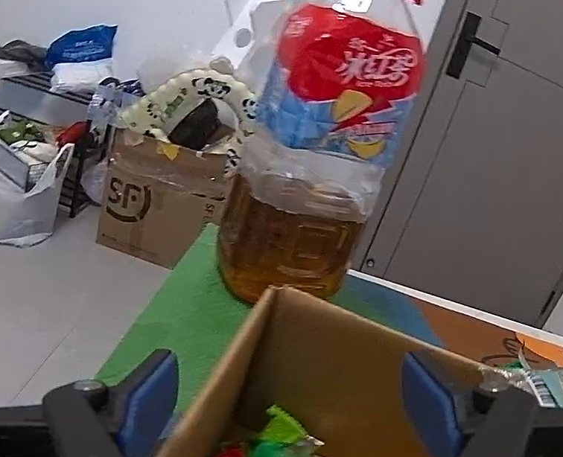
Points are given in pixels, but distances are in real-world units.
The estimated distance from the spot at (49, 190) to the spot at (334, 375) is 1.55 m.
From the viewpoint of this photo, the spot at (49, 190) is 1.63 m away.
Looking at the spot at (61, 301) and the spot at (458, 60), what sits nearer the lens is the spot at (61, 301).
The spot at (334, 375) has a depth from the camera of 0.29 m.
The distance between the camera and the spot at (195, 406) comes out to 0.19 m.
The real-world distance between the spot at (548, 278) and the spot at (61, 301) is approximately 1.75 m.
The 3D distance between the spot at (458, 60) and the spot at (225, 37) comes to 0.79 m.
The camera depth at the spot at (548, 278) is 1.99 m.
